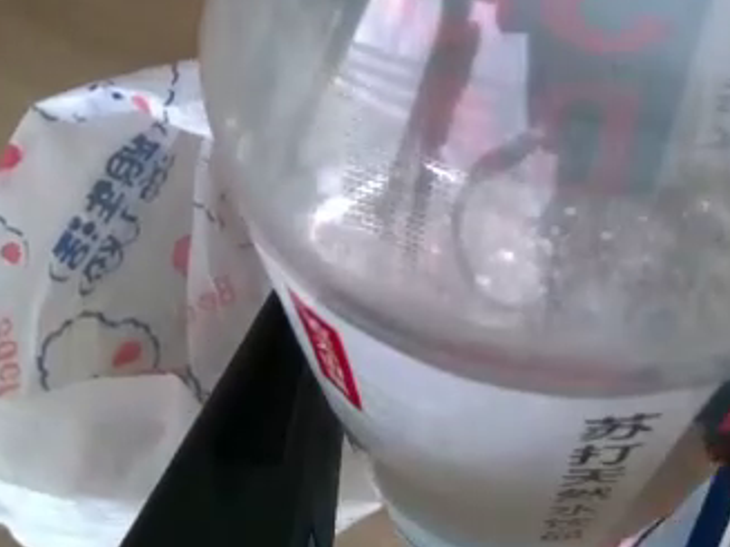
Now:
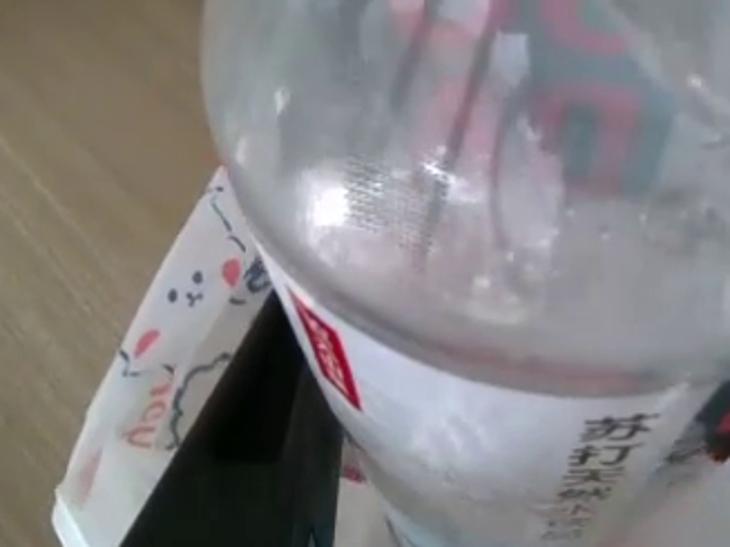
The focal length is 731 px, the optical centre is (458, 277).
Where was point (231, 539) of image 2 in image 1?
on the gripper
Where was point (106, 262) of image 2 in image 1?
out of view
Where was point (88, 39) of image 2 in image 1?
out of view
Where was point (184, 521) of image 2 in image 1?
on the gripper
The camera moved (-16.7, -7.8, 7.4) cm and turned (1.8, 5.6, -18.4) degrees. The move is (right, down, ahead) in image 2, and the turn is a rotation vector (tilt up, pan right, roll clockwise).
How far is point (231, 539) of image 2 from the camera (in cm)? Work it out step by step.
Match in image 1: it moves with the camera, so can't triangulate
Depth ≈ 7.1 cm
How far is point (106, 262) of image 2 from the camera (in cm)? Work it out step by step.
Match in image 1: out of view, so can't triangulate
Depth ≈ 37.9 cm
